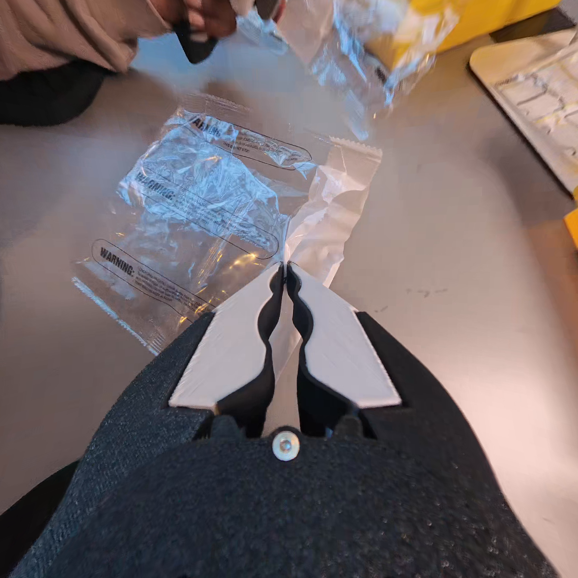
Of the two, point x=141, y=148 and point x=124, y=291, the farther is point x=141, y=148.
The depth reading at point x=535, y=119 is 0.243 m.
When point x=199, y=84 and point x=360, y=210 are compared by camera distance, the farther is point x=199, y=84.
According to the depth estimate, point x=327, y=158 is 0.238 m from the camera.
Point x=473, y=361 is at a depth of 0.177 m.
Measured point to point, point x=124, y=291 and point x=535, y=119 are 0.419 m apart.
